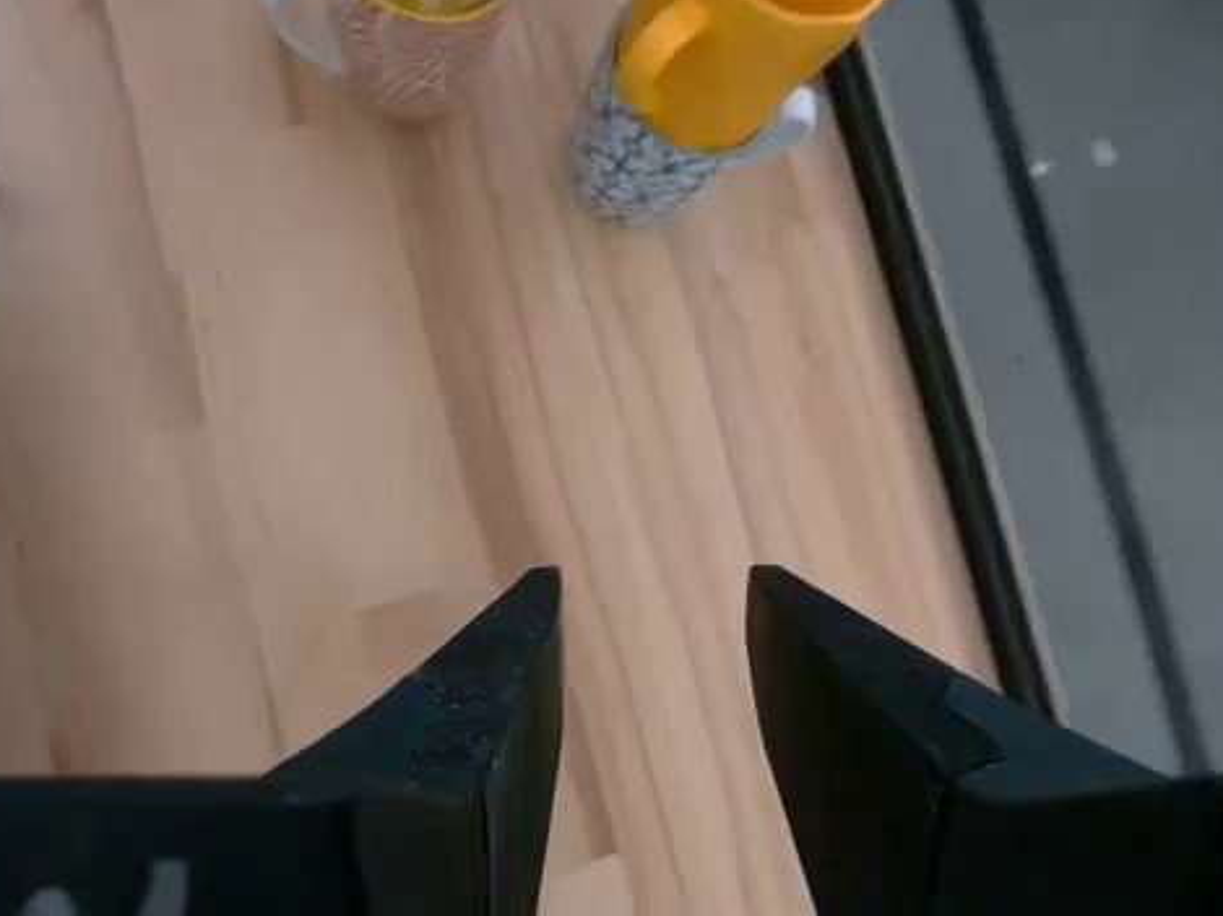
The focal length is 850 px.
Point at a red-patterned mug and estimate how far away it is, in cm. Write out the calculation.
Pixel: (409, 55)
Endpoints: (283, 38), (479, 62)
Apparent size = √((479 − 283)² + (62 − 38)²) = 197 px
Actual size ≈ 8.7 cm
Distance = focal length × actual size ÷ apparent size = 850 × 8.7 ÷ 197 = 37.5 cm
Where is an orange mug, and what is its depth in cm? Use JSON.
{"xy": [727, 42], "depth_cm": 30.7}
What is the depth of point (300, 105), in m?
0.431
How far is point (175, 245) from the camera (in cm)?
40.5
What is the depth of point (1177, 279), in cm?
178.6
